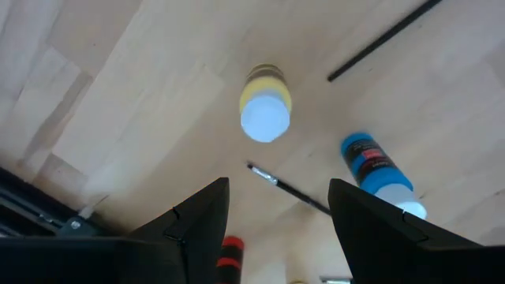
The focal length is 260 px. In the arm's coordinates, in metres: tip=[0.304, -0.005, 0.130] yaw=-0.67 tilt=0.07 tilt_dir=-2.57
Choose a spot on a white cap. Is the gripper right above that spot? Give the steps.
White cap: pixel (264, 106)
Going straight down, the gripper lands at: (269, 104)
Offset right in the picture ≈ -0.006 m
Offset up in the picture ≈ 0.025 m
Picture right, in the arm's axes = (cos(yaw), sin(yaw)) = (cos(-0.67), sin(-0.67)) = (0.784, -0.621)
Picture up, in the arm's axes = (-sin(yaw), cos(yaw)) = (0.621, 0.784)
Move = offset right · picture right + offset up · picture up = -0.006 · (0.784, -0.621) + 0.025 · (0.621, 0.784) = (0.011, 0.023) m
Goal = tip + move = (0.304, -0.005) + (0.011, 0.023) = (0.315, 0.018) m
Length of the move = √(0.011² + 0.023²) = 0.025 m
Lined up (within 0.02 m)? 0.025 ≥ 0.02, so no
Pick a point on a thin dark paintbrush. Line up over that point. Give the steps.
Thin dark paintbrush: pixel (288, 187)
Going straight down, the gripper lands at: (269, 104)
Offset right in the picture ≈ 0.023 m
Offset up in the picture ≈ -0.092 m
Picture right, in the arm's axes = (cos(yaw), sin(yaw)) = (cos(-0.67), sin(-0.67)) = (0.784, -0.621)
Picture up, in the arm's axes = (-sin(yaw), cos(yaw)) = (0.621, 0.784)
Move = offset right · picture right + offset up · picture up = 0.023 · (0.784, -0.621) + (-0.092) · (0.621, 0.784) = (-0.039, -0.086) m
Goal = tip + move = (0.304, -0.005) + (-0.039, -0.086) = (0.265, -0.091) m
Length of the move = √((-0.039)² + (-0.086)²) = 0.094 m
Already lined up (within 0.02 m)? 0.094 ≥ 0.02, so no
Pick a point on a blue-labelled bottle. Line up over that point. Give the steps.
Blue-labelled bottle: pixel (377, 170)
Going straight down, the gripper lands at: (269, 104)
Offset right in the picture ≈ 0.080 m
Offset up in the picture ≈ -0.033 m
Picture right, in the arm's axes = (cos(yaw), sin(yaw)) = (cos(-0.67), sin(-0.67)) = (0.784, -0.621)
Picture up, in the arm's axes = (-sin(yaw), cos(yaw)) = (0.621, 0.784)
Move = offset right · picture right + offset up · picture up = 0.080 · (0.784, -0.621) + (-0.033) · (0.621, 0.784) = (0.042, -0.076) m
Goal = tip + move = (0.304, -0.005) + (0.042, -0.076) = (0.346, -0.081) m
Length of the move = √(0.042² + (-0.076)²) = 0.087 m
Already lined up (within 0.02 m)? 0.087 ≥ 0.02, so no
